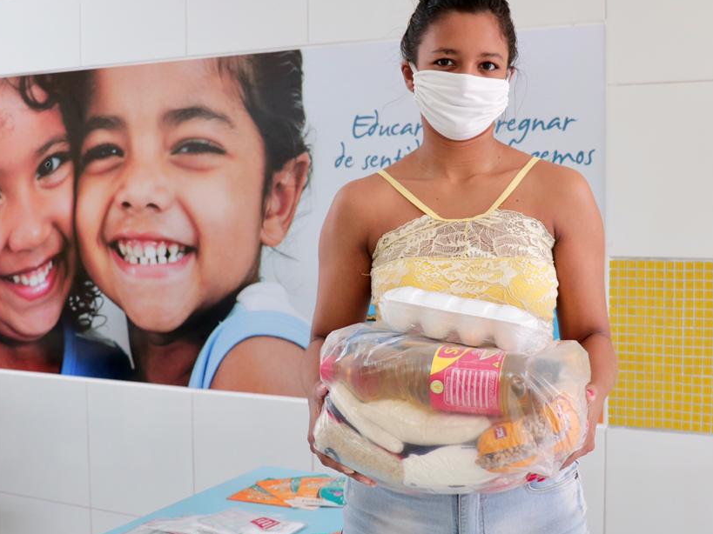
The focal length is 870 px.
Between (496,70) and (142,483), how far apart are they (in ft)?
9.04

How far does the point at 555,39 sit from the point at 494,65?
5.11 ft

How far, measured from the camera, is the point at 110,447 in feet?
11.9

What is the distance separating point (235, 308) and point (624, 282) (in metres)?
1.45

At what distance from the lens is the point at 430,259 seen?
1.24m

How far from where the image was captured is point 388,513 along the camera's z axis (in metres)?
1.20

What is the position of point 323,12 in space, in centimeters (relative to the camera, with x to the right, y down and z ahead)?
(-12, -91, 310)

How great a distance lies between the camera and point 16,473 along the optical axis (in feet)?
12.7

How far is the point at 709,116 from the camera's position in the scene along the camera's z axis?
101 inches

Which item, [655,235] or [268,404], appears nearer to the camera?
[655,235]

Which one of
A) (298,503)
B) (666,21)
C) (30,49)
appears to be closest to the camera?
(298,503)

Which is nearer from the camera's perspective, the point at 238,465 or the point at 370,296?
the point at 370,296

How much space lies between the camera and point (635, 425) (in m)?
2.71

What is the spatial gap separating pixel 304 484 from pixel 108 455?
5.61 ft

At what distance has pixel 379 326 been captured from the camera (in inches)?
46.1

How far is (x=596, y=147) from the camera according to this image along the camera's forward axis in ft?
8.88

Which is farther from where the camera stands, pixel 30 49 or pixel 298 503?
pixel 30 49

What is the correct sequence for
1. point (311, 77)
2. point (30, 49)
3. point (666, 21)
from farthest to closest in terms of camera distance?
point (30, 49) → point (311, 77) → point (666, 21)

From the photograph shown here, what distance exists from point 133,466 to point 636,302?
82.8 inches

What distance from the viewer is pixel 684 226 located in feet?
8.56

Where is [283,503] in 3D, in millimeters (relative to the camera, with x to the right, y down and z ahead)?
(-170, 553, 2047)

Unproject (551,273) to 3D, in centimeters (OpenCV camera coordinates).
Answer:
(28, 1, 123)

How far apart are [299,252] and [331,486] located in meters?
1.21
